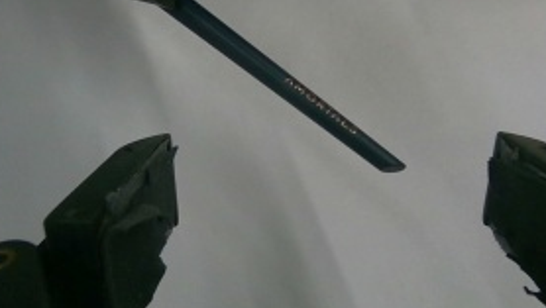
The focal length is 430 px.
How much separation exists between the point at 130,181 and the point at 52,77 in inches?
4.33

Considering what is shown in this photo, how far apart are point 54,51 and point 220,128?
7.1 centimetres

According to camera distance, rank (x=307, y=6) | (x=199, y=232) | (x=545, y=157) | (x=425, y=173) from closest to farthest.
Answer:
(x=545, y=157) < (x=199, y=232) < (x=425, y=173) < (x=307, y=6)

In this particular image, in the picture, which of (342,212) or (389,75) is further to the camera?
(389,75)

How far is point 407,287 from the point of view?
0.514 ft

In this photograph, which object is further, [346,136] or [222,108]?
[222,108]

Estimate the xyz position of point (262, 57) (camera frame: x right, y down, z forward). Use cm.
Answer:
(-0.3, -2.7, 11.7)

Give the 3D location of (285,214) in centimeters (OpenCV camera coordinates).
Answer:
(0.5, 2.2, 15.9)

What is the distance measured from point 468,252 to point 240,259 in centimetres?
9.0

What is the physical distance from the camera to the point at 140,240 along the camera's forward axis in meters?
0.078

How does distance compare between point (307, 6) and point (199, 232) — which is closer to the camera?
point (199, 232)

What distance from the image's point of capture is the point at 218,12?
0.612ft

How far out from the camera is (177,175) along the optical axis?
15.7cm

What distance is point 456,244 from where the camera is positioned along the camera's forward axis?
0.166 m

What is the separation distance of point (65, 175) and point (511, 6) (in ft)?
0.761

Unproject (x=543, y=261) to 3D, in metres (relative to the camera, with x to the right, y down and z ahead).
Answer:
(0.051, 0.020, 0.078)

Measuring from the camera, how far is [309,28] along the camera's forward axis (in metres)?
0.193

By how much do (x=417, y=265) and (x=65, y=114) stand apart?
0.142 m

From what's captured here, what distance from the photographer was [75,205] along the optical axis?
0.226 ft

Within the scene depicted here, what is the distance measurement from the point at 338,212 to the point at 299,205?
1.5 cm

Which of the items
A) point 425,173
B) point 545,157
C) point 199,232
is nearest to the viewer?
point 545,157

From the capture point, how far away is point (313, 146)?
171 millimetres

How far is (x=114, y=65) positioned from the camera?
169 millimetres
